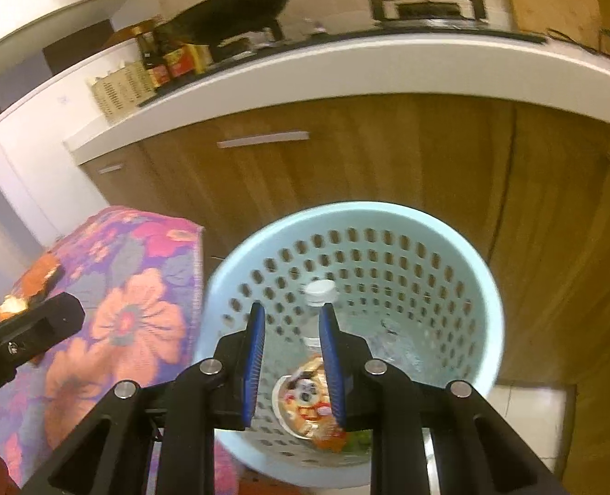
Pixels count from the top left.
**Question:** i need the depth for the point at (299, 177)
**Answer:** 38.4cm.

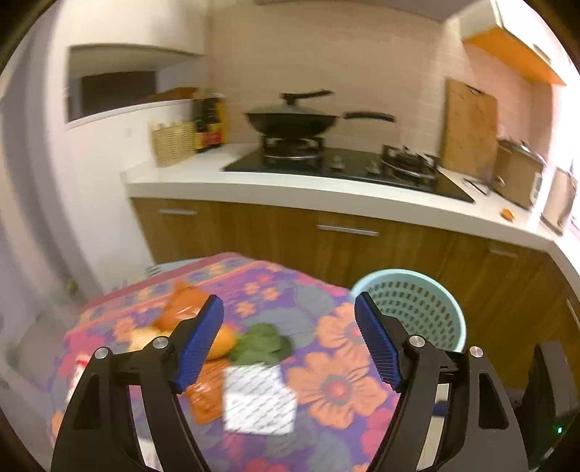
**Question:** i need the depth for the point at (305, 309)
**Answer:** 33.1cm.

